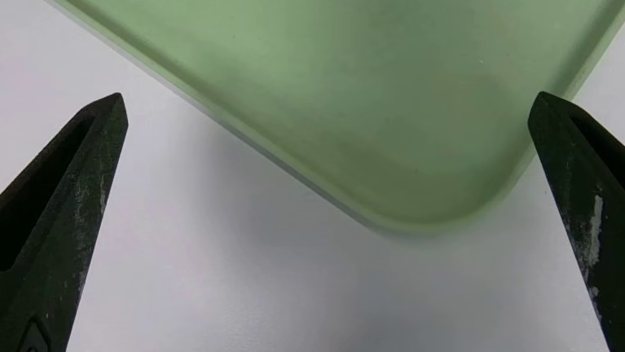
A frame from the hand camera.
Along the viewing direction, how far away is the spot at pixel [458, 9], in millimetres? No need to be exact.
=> 193
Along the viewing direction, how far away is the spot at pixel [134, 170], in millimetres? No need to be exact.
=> 212
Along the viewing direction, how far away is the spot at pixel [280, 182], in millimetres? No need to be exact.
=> 200
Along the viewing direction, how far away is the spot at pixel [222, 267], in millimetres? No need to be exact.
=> 200
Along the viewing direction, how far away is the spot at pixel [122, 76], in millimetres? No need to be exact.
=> 218
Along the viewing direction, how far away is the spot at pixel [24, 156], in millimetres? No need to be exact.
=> 222
